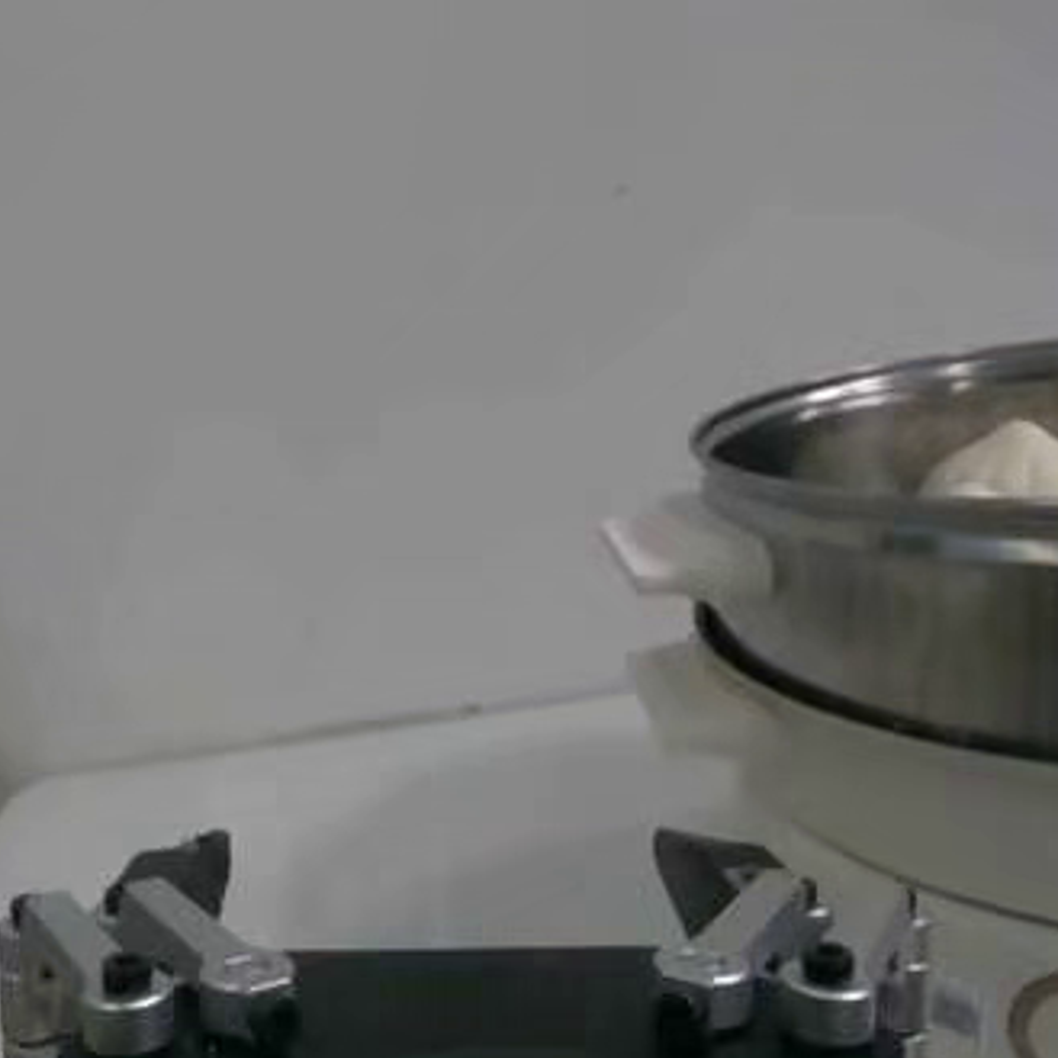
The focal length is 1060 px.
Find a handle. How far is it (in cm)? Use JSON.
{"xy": [683, 551], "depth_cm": 35.8}
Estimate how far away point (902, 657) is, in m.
0.303
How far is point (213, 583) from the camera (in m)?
0.697
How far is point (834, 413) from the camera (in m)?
0.472
